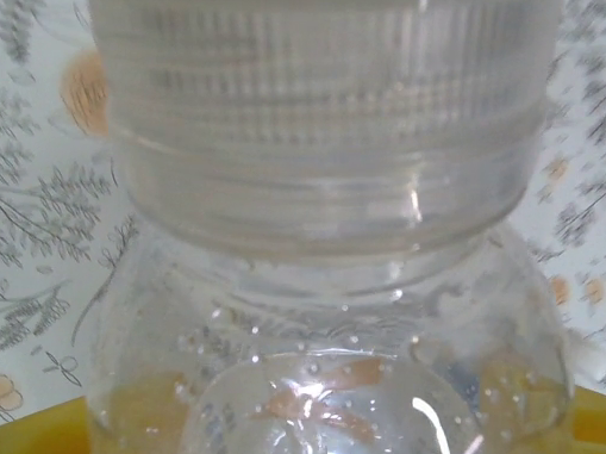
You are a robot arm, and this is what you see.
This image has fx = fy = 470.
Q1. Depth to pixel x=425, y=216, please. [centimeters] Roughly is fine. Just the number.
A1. 24

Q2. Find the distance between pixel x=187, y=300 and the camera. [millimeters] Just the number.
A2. 212

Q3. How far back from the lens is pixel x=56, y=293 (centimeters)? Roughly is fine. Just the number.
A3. 21

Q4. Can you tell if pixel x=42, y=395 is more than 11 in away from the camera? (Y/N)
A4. N

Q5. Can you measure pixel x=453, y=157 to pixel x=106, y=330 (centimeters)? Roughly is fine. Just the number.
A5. 19

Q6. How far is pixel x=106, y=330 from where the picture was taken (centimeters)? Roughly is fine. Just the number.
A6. 21

